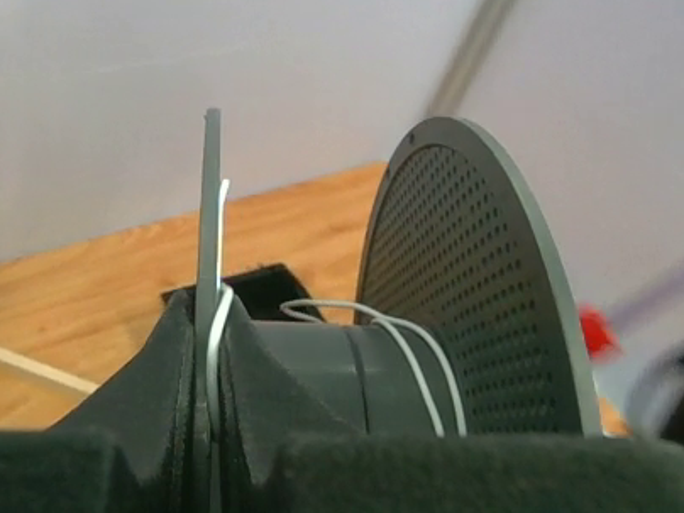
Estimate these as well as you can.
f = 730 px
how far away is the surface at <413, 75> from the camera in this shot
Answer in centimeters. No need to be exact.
About 96 centimeters.
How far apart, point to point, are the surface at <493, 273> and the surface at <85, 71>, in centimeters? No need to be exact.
Estimated: 57 centimeters.
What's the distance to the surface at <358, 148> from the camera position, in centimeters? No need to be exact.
101 centimeters from the camera.
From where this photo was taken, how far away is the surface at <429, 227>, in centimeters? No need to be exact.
The depth is 19 centimeters.
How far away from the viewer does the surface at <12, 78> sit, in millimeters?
588 millimeters or so.
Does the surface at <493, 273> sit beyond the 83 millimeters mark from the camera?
Yes.
